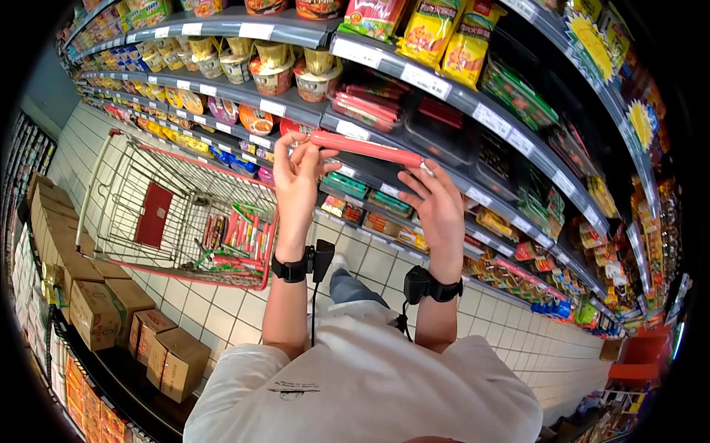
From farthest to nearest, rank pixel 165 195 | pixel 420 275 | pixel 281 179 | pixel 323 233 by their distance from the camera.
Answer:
pixel 323 233, pixel 165 195, pixel 420 275, pixel 281 179

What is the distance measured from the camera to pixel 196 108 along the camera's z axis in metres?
0.806

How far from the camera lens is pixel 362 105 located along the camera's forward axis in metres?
0.580

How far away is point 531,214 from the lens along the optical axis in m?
0.617

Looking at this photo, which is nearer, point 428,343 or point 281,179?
point 281,179

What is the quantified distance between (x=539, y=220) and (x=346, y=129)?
29.12 inches

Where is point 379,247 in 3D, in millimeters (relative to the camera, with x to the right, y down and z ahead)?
(197, 180, 1530)

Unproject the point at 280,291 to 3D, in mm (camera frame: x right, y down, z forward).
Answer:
(-105, 107, 322)

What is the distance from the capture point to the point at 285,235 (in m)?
0.303

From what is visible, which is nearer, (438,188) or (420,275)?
(438,188)

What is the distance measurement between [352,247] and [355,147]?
3.926ft

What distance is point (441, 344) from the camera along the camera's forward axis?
34.3 cm

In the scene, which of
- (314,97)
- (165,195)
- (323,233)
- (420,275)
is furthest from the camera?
(323,233)

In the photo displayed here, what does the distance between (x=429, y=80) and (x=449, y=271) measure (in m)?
0.351

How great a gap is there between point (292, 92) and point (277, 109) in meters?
0.080

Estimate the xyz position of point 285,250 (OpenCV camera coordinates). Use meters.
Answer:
(-0.091, 0.042, 0.308)

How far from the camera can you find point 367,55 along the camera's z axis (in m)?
0.363

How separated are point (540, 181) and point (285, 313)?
1048 mm

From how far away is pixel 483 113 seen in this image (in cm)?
37.1

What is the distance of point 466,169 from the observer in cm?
60.4

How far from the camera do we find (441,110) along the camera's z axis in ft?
2.218

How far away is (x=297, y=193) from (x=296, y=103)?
1.528ft

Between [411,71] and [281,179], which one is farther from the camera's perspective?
[411,71]
